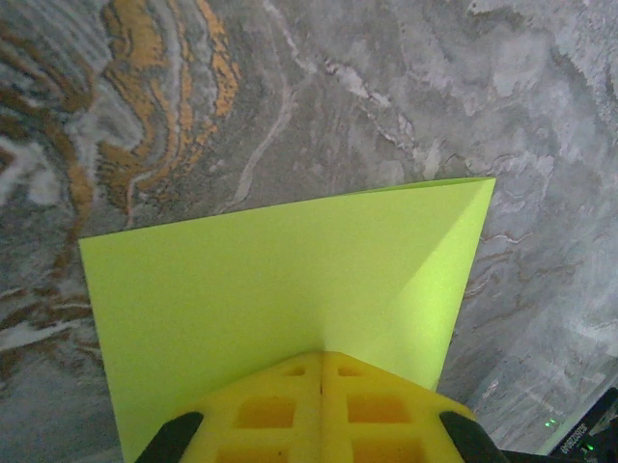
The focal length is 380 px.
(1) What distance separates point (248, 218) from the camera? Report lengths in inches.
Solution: I'd say 2.6 in.
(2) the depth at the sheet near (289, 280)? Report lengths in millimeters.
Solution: Estimated at 77 mm.
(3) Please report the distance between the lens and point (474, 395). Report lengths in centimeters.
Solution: Roughly 16.7 cm from the viewpoint.
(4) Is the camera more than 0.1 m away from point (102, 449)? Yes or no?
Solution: no
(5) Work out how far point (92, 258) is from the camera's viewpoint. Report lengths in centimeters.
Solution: About 5.4 cm.
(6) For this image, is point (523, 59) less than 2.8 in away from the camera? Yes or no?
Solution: no
